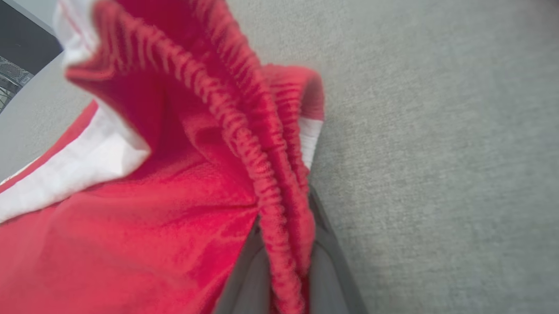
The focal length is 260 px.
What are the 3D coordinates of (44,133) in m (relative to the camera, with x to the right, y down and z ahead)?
(-0.245, -0.025, 0.272)

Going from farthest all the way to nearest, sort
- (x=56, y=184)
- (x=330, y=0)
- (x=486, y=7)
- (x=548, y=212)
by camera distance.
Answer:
(x=56, y=184) > (x=330, y=0) > (x=486, y=7) > (x=548, y=212)

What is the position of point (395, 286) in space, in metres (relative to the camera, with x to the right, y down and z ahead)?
(0.040, 0.045, 0.085)

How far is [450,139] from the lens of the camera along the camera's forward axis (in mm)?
90

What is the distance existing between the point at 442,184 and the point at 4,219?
30.3 cm

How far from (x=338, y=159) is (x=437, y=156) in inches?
1.41

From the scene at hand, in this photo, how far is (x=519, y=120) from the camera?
0.082 metres

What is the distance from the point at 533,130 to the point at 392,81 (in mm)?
50

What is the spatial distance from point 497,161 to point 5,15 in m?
1.643

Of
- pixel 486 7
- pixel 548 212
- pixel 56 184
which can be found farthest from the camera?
pixel 56 184

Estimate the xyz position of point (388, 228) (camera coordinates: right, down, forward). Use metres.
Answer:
(0.039, 0.026, 0.090)

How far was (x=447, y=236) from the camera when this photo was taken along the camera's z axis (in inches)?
3.23

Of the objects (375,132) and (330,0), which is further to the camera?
(330,0)

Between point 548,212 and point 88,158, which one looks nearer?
point 548,212

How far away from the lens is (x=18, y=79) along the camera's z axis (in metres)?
1.153

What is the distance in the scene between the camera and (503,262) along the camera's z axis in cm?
7.4

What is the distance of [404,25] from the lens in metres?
0.114

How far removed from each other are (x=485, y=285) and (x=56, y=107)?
1.248 ft

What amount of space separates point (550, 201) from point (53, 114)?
38.3 cm

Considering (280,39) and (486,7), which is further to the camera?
(280,39)

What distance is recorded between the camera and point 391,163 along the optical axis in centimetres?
9.6

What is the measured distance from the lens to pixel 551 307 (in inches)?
2.59

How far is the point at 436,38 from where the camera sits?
0.346ft
